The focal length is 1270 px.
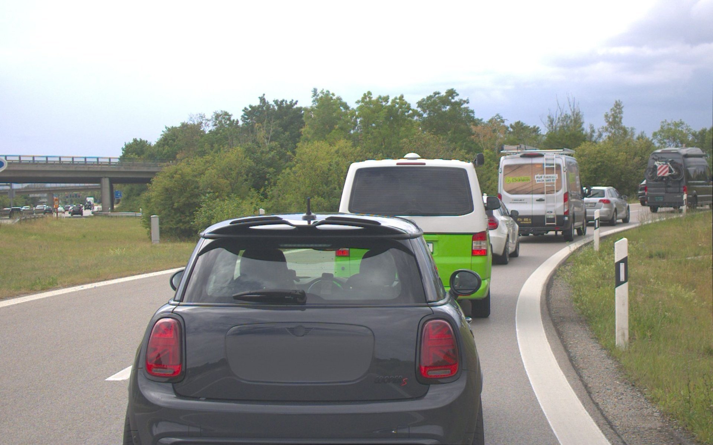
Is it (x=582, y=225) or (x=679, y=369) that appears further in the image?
(x=582, y=225)

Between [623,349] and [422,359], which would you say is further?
[623,349]

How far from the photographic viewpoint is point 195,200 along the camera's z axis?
6044 cm

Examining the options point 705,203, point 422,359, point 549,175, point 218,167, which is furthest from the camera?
point 218,167

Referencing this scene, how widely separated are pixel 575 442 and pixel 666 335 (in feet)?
18.0

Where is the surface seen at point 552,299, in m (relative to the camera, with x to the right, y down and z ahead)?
(2.83, 1.16, 18.17)

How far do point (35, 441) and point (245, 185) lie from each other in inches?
2405

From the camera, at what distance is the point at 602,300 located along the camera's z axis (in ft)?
56.4

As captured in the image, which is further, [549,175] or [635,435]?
[549,175]

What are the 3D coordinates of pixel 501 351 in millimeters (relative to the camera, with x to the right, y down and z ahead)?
(1443, 1297, 12414)

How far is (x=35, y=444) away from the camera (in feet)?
26.0

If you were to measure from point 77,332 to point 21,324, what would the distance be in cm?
106

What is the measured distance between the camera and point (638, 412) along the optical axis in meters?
9.44

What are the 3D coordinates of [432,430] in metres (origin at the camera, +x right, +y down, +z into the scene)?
(0.35, 0.95, 5.71)

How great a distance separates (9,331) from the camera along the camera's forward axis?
46.1ft

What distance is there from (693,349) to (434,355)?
696 cm

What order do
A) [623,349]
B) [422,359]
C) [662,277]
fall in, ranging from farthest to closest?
[662,277]
[623,349]
[422,359]

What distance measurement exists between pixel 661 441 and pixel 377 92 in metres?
65.0

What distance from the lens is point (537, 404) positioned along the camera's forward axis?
30.4ft

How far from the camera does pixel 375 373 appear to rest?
574cm

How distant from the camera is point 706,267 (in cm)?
2500

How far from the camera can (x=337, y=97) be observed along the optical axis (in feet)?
247

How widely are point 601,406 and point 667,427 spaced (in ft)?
2.09
